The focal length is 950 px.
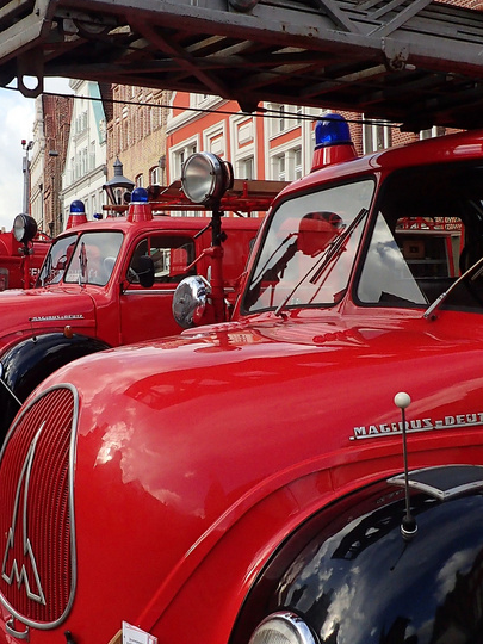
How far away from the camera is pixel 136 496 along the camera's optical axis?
8.22 ft

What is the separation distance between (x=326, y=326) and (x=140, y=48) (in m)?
1.26

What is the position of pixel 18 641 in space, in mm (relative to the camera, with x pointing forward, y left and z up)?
(2834, 663, -946)

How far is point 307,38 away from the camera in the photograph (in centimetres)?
361

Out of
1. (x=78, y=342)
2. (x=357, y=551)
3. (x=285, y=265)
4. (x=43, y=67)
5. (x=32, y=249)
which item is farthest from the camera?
(x=32, y=249)

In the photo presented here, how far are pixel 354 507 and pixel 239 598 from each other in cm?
36

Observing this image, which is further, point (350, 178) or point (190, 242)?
point (190, 242)

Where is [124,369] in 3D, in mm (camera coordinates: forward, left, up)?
(2877, 354, -142)

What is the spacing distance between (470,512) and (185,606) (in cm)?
73

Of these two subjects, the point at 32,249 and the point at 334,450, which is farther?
the point at 32,249

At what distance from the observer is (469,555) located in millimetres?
2267

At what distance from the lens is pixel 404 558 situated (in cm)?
223

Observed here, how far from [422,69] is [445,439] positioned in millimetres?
1891

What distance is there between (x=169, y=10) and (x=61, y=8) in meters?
0.41

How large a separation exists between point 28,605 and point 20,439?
53 cm

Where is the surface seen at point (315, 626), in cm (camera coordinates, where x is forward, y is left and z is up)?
(217, -16, -67)

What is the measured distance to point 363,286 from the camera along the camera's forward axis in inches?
144

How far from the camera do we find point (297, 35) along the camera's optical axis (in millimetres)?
3577

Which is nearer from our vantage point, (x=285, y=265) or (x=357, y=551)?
(x=357, y=551)

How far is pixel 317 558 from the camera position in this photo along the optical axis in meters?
2.28

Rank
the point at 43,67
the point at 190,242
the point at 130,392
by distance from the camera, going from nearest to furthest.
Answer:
the point at 130,392, the point at 43,67, the point at 190,242

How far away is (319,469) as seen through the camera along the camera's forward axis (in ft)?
8.38

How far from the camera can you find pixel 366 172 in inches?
152
